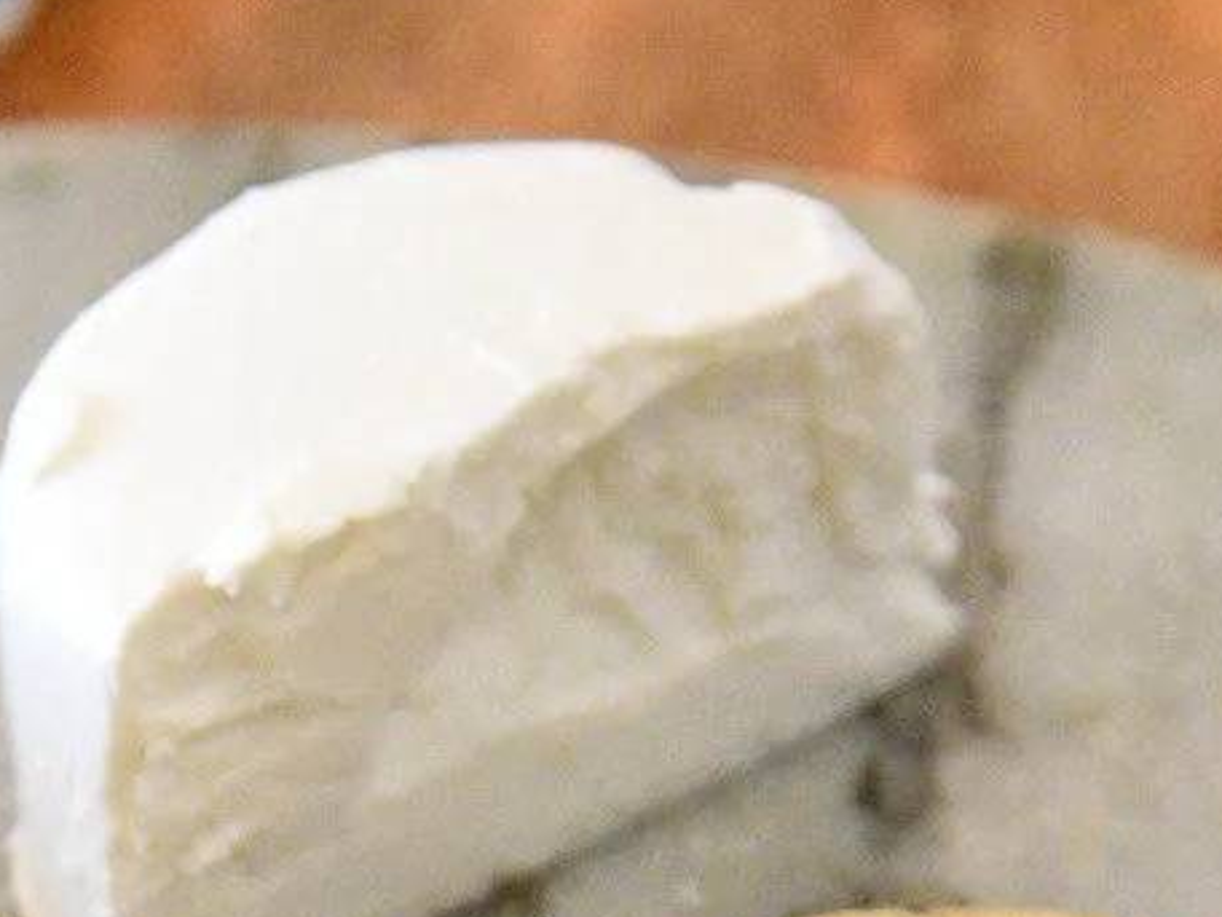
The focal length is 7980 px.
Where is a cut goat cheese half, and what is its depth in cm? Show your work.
Pixel: (435, 545)
Edge pixels: (17, 811), (896, 282)
Apparent span = sqrt((896 - 17)^2 + (811 - 282)^2) = 1026 px
True span: about 7.1 cm
Distance from the camera = focal length * true span / apparent span = 7980 * 7.1 / 1026 = 55.2 cm
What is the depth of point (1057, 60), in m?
0.660
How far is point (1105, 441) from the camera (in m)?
0.587
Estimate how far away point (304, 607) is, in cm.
54.1
